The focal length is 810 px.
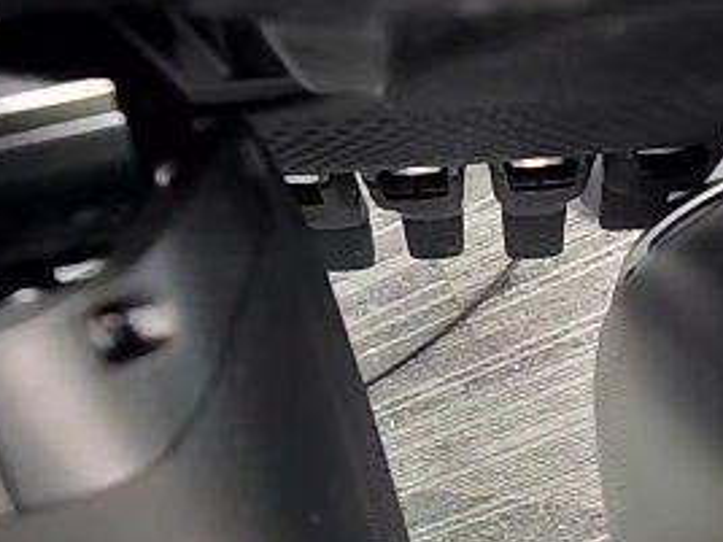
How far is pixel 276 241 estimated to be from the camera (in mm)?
70

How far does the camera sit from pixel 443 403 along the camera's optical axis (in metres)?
0.654

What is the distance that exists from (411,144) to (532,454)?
59.3cm

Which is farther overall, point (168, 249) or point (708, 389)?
point (708, 389)

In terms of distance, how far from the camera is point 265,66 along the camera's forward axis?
65 millimetres

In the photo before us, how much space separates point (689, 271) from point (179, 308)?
0.237ft

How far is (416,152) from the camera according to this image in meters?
0.084

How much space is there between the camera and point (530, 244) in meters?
0.132

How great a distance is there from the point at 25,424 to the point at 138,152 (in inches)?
0.80

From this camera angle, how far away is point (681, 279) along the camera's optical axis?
103 mm

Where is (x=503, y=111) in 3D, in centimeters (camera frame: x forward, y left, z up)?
(7.5, -1.3, 1.4)

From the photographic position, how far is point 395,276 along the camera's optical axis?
0.655 metres

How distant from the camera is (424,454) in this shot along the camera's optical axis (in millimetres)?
662

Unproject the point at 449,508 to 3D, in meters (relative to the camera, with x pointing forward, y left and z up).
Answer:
(0.661, -0.073, -0.199)

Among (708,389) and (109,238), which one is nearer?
(109,238)

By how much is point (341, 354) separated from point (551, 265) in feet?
1.828

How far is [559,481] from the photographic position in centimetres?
63.4

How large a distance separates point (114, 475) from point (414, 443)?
628mm

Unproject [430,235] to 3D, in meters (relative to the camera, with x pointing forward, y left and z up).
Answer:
(0.132, -0.011, 0.005)

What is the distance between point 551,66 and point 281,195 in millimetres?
27
